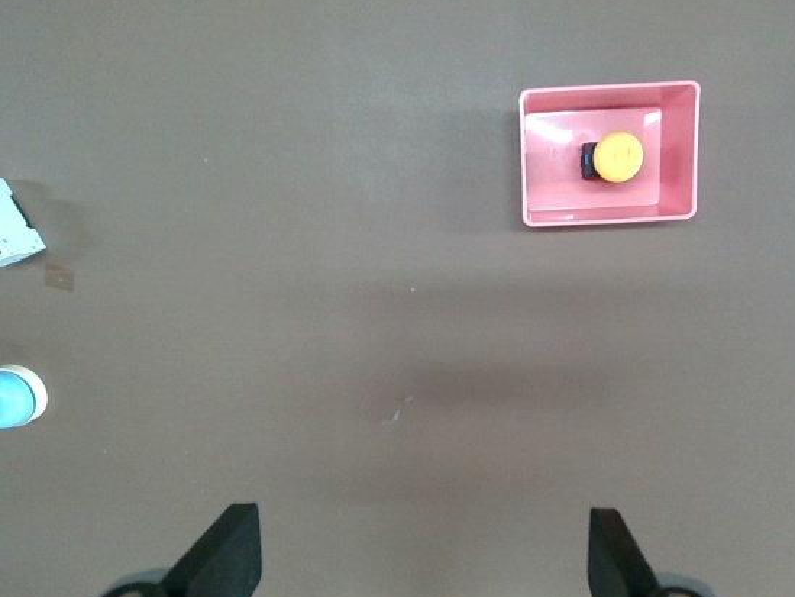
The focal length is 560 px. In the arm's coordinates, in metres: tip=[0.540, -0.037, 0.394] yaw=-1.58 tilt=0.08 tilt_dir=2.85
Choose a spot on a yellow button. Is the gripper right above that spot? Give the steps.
Yellow button: at (619, 152)
Going straight down, the gripper lands at: (461, 299)
Gap right in the picture ≈ 0.129 m
Gap up in the picture ≈ 0.130 m
Picture right, in the arm's axes = (cos(yaw), sin(yaw)) = (cos(-1.58), sin(-1.58)) = (-0.009, -1.000)
Picture up, in the arm's axes = (-sin(yaw), cos(yaw)) = (1.000, -0.009)
Move = gap right * picture right + gap up * picture up = 0.129 * (-0.009, -1.000) + 0.130 * (1.000, -0.009) = (0.129, -0.130) m
New position = tip + move = (0.540, -0.037) + (0.129, -0.130) = (0.669, -0.167) m
Distance to move = sqrt(0.129^2 + (-0.130)^2) = 0.183 m
Lined up (within 0.02 m)? 0.183 >= 0.02, so no
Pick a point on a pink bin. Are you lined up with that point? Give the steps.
Pink bin: at (561, 119)
Going straight down, the gripper lands at: (461, 299)
Gap right in the picture ≈ 0.093 m
Gap up in the picture ≈ 0.168 m
Picture right, in the arm's axes = (cos(yaw), sin(yaw)) = (cos(-1.58), sin(-1.58)) = (-0.009, -1.000)
Picture up, in the arm's axes = (-sin(yaw), cos(yaw)) = (1.000, -0.009)
Move = gap right * picture right + gap up * picture up = 0.093 * (-0.009, -1.000) + 0.168 * (1.000, -0.009) = (0.167, -0.095) m
New position = tip + move = (0.540, -0.037) + (0.167, -0.095) = (0.707, -0.132) m
Distance to move = sqrt(0.167^2 + (-0.095)^2) = 0.192 m
Lined up (within 0.02 m)? 0.192 >= 0.02, so no
